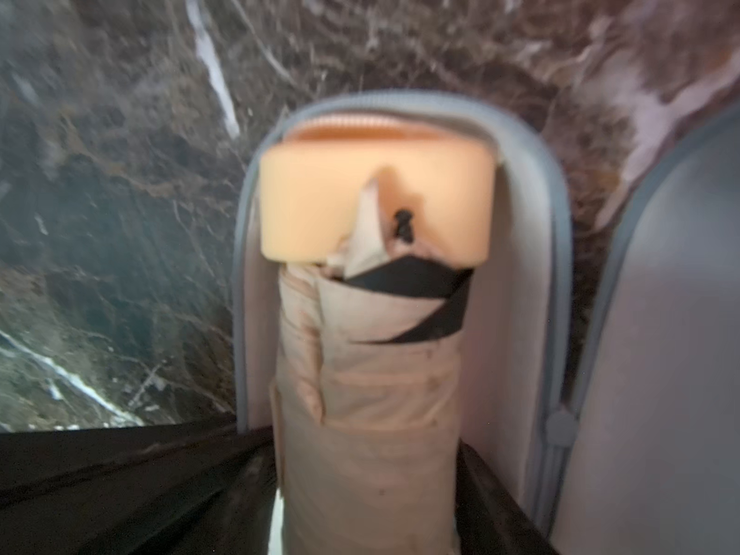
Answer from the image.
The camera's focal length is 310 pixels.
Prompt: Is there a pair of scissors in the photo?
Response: No, there are no scissors in view.

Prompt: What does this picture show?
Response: A folded beige umbrella with a peach-coloured end sits over an open, grey-edged zip case on a dark marbled surface, with dark gripper parts at the bottom.

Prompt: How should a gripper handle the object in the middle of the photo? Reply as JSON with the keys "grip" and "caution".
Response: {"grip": "Close gently around the rolled fabric body and lift steadily", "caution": "Avoid snagging the loose folds of fabric or the edge of the case"}

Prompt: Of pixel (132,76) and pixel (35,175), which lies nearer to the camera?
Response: Out of pixel (132,76) and pixel (35,175), closest to the camera is pixel (132,76).

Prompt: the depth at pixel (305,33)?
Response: The distance from the camera to pixel (305,33) comes out to 9.2 centimetres.

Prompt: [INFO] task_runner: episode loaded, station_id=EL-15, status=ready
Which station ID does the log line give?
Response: EL-15

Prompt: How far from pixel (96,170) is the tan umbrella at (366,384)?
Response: The segment joining the tan umbrella at (366,384) and pixel (96,170) has a length of 13.6 centimetres.

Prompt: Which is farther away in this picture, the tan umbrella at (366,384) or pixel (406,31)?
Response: Of the pair the tan umbrella at (366,384) and pixel (406,31), the one farther out is pixel (406,31).

